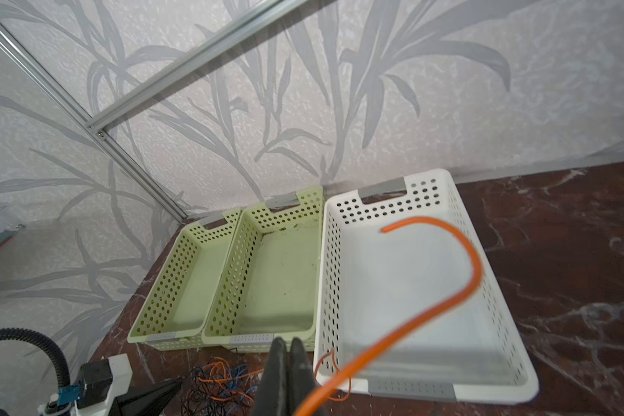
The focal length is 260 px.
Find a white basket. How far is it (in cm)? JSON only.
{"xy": [388, 275], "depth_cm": 42.7}
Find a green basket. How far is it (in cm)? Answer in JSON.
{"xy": [172, 316], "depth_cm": 61.0}
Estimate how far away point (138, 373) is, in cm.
55.9
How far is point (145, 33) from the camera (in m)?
0.53
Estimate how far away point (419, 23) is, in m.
0.38
